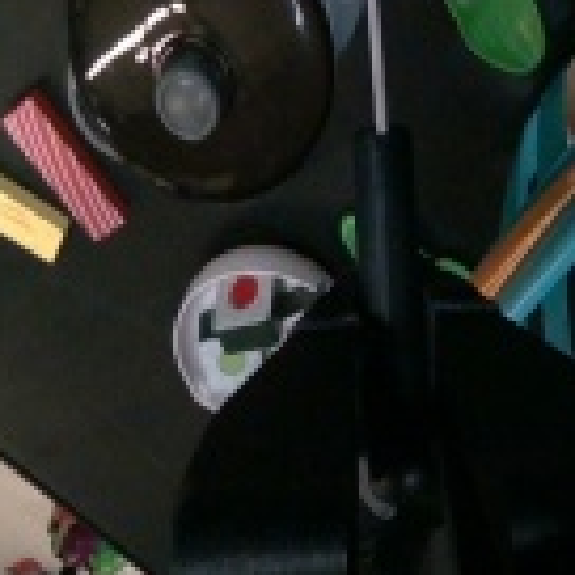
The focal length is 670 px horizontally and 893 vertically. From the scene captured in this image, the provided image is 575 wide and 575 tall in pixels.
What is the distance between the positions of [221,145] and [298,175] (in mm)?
91

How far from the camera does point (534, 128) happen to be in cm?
30.9

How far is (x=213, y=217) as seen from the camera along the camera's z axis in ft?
1.322

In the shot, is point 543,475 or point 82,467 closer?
point 543,475

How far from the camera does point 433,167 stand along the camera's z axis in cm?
36.0

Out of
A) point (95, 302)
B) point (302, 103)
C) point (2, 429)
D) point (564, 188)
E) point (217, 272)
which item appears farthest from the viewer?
point (2, 429)

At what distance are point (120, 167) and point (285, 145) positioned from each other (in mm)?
138

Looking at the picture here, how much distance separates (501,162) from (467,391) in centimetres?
28.5

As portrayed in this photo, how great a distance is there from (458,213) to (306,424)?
0.307 m

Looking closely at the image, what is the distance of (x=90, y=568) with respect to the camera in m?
0.926

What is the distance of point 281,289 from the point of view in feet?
1.323

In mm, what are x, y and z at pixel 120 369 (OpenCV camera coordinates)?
(-117, 43, 490)

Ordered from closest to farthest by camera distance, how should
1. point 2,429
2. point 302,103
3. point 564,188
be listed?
point 564,188 → point 302,103 → point 2,429

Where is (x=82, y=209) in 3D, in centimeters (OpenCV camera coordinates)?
(-11.8, -3.5, 39.9)

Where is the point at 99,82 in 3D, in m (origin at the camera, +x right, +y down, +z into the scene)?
(-0.079, -0.065, 0.285)

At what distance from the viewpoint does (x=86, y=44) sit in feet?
0.909

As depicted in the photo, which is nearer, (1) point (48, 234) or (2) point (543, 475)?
(2) point (543, 475)

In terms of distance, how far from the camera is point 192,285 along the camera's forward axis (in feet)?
1.333

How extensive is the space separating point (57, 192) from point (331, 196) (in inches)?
6.22

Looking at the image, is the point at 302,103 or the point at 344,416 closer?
the point at 344,416

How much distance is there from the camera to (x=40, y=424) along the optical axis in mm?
542

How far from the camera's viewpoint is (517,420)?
83 millimetres

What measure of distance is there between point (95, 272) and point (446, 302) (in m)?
0.360
